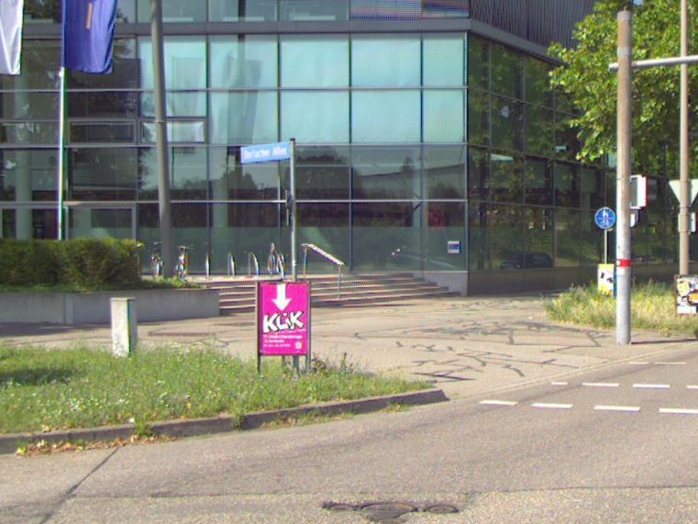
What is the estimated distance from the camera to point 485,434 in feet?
27.8

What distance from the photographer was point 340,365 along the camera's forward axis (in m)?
11.4

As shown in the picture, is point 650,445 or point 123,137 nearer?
point 650,445

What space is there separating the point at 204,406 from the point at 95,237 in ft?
41.1

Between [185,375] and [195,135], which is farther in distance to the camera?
[195,135]

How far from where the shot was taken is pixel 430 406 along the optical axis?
1011 cm

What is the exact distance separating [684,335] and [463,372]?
7.62m

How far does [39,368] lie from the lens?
11117 millimetres

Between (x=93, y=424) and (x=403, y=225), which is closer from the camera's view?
(x=93, y=424)

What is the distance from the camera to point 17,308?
20.0 m

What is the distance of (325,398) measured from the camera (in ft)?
33.1

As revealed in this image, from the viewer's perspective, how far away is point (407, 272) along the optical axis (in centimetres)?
3201

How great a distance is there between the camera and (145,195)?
33199 millimetres

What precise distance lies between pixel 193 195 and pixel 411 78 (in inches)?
349

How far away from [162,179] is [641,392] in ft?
62.3

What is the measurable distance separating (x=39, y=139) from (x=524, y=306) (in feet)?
79.5

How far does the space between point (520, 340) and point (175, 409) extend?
8782 millimetres

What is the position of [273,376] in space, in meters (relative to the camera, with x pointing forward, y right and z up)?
(10.15, -0.84, -1.24)

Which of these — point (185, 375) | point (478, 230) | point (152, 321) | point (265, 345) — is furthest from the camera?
point (478, 230)

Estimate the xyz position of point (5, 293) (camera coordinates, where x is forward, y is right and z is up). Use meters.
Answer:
(19.96, -7.48, -0.66)

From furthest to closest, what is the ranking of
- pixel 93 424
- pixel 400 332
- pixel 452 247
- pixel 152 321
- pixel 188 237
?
pixel 188 237 → pixel 452 247 → pixel 152 321 → pixel 400 332 → pixel 93 424

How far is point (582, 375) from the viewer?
12476mm

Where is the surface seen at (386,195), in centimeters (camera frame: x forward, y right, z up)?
(3274, 137, 230)
